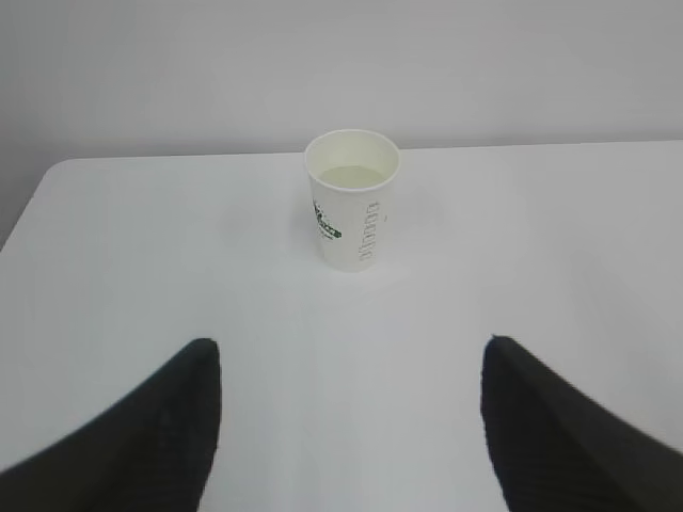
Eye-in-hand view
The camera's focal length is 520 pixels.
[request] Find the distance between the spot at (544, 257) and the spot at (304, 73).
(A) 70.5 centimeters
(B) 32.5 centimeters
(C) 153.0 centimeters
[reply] (B) 32.5 centimeters
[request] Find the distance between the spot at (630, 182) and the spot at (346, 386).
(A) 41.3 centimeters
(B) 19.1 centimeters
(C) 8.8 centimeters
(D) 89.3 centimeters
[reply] (A) 41.3 centimeters
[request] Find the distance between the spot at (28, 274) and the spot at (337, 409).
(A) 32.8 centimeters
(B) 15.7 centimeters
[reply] (A) 32.8 centimeters
